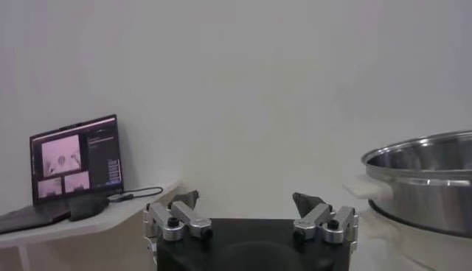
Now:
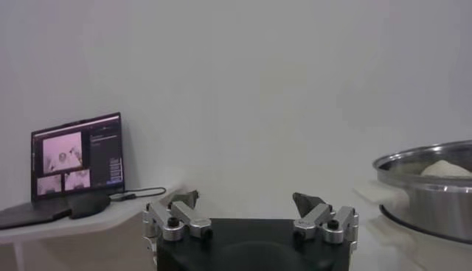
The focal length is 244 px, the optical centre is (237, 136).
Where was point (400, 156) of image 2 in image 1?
[388, 149]
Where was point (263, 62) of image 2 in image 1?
[255, 59]
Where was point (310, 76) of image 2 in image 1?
[302, 72]
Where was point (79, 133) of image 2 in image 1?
[76, 136]
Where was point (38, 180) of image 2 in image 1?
[39, 183]
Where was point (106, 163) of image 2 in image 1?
[105, 164]
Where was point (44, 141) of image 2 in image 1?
[43, 144]
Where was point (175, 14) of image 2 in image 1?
[166, 14]
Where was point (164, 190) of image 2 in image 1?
[161, 189]
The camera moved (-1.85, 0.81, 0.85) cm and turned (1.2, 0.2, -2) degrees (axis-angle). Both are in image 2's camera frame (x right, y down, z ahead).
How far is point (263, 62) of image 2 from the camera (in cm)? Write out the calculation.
Match in image 1: (255, 59)
Lens distortion: small
With the camera's turn undone = (255, 59) rotated by (-1.2, -0.2, 2) degrees = (257, 65)
Shift in x = 257 - 263 = -6 px, too small to triangulate
Depth: about 72.5 cm
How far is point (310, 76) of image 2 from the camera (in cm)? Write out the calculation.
Match in image 1: (302, 72)
Lens distortion: small
With the camera's turn undone = (302, 72) rotated by (-1.2, -0.2, 2) degrees = (303, 80)
Shift in x = 303 - 310 = -7 px, too small to triangulate
Depth: about 69.7 cm
